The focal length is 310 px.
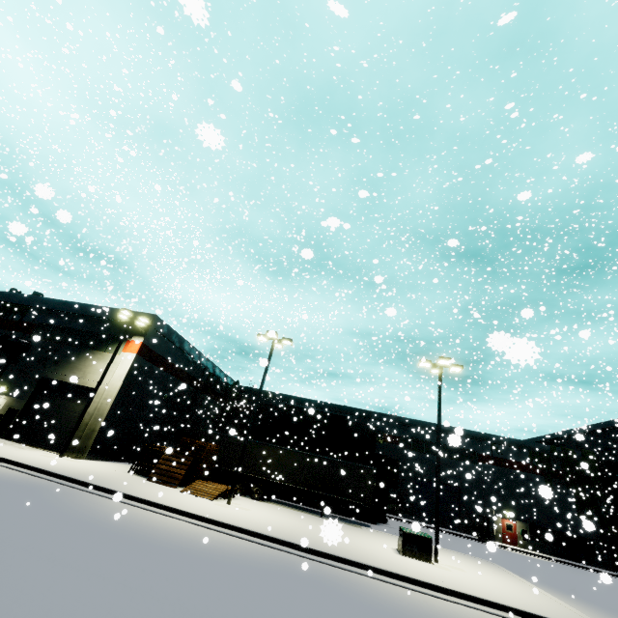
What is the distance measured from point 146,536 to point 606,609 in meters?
21.2

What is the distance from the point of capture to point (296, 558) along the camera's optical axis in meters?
11.0

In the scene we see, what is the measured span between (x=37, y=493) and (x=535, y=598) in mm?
19551

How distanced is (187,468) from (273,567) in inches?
444

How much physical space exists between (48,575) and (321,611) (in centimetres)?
582

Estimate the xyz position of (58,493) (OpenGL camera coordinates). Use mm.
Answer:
(-9649, -7120, -11898)

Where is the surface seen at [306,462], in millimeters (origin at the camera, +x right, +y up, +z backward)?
(-194, -12321, -24875)

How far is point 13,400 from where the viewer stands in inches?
915

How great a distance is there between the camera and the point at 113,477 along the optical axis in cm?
1648

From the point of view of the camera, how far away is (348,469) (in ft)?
79.6

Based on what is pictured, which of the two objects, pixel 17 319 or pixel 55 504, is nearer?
pixel 55 504

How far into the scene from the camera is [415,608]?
890cm

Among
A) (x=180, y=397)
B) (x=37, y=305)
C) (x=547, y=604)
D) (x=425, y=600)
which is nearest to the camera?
(x=425, y=600)

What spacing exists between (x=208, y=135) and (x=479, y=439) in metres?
45.2

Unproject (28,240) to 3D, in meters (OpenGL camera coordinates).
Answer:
(-8.04, 1.95, -8.85)

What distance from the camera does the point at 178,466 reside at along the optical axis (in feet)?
61.3

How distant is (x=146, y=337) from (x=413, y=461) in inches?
1297

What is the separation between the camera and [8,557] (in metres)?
6.29

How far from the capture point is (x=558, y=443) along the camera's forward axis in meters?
49.2

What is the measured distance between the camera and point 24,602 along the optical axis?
5016 millimetres

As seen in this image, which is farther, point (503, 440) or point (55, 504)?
point (503, 440)

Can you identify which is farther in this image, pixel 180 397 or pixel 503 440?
pixel 503 440

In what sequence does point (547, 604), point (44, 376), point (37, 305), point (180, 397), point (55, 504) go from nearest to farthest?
1. point (55, 504)
2. point (547, 604)
3. point (44, 376)
4. point (37, 305)
5. point (180, 397)
